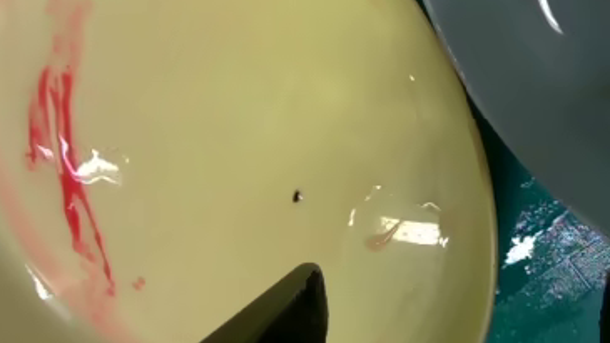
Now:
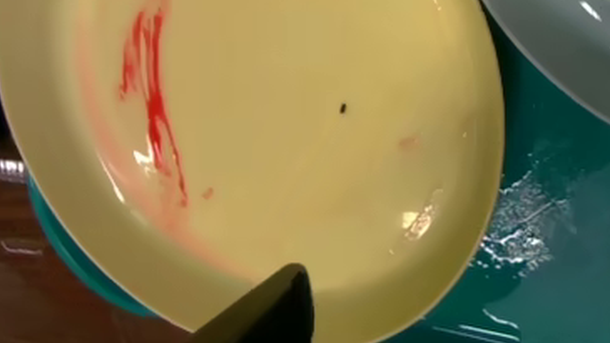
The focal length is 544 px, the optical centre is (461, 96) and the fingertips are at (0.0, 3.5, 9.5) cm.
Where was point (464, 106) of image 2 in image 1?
[446, 199]
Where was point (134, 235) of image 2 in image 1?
[52, 325]
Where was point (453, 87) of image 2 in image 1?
[435, 174]
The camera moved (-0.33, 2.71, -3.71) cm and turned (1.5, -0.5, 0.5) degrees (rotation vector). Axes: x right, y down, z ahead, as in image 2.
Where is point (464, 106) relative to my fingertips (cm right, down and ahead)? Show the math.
Match in image 1: (446, 199)
Lens distortion: small
With the camera's turn undone = (446, 199) rotated by (-1.5, 0.5, -0.5) degrees = (452, 214)
Disparity in y = 214 - 106 = 108 px
Pixels from centre = 214 - 96 = 118 px
Depth = (focal length * move down - pixels from centre * move ahead) / disparity = (544 * 2.71 - 118 * (-3.71)) / 108 = (1474.24 - (-437.78)) / 108 = 1912.02 / 108 = 17.7 cm
Right of the camera = (x - centre x) * depth / focal length = (464 - 461) * 17.7 / 544 = 0.1 cm
Down from the camera = (y - centre y) * depth / focal length = (106 - 96) * 17.7 / 544 = 0.3 cm
Offset = (right, down, depth) - fingertips = (0.1, 0.3, 17.7) - (0.0, 3.5, 9.5) = (0.1, -3.2, 8.2) cm
Is that point where the fingertips would close? no
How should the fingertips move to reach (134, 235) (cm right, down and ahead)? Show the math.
Match in image 1: (52, 325)
Lens distortion: small
With the camera's turn undone = (52, 325) rotated by (-1.5, 0.5, -0.5) degrees = (57, 344)
Disparity in y = 344 - 235 = 109 px
Pixels from centre = 344 - 96 = 248 px
Depth = (focal length * move down - pixels from centre * move ahead) / disparity = (544 * 2.71 - 248 * (-3.71)) / 109 = (1474.24 - (-920.08)) / 109 = 2394.32 / 109 = 22.0 cm
Right of the camera = (x - centre x) * depth / focal length = (134 - 461) * 22.0 / 544 = -13.2 cm
Down from the camera = (y - centre y) * depth / focal length = (235 - 96) * 22.0 / 544 = 5.6 cm
Offset = (right, down, depth) - fingertips = (-13.2, 5.6, 22.0) - (0.0, 3.5, 9.5) = (-13.2, 2.1, 12.5) cm
Is that point where the fingertips would close? no
